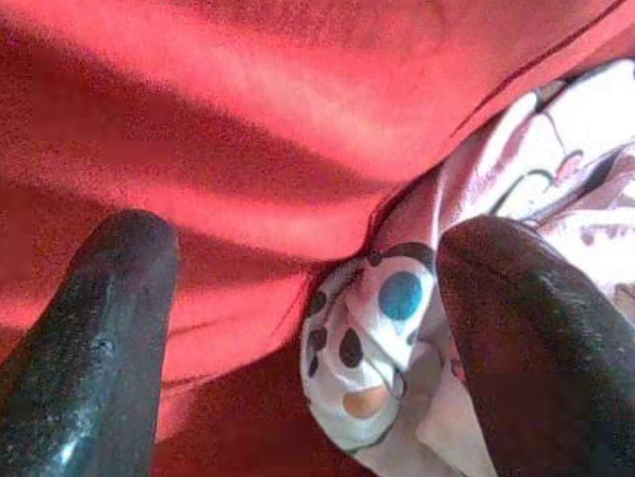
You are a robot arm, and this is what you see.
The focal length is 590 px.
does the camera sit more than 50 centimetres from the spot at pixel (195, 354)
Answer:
no
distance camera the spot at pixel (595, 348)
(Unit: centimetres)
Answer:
6.8 centimetres
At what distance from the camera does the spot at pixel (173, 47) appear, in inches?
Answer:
4.3 inches
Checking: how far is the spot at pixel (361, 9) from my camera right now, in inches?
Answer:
5.2 inches
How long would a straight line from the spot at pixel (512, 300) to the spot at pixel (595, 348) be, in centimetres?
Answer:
1.4 centimetres
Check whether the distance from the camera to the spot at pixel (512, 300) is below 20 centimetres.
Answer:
yes
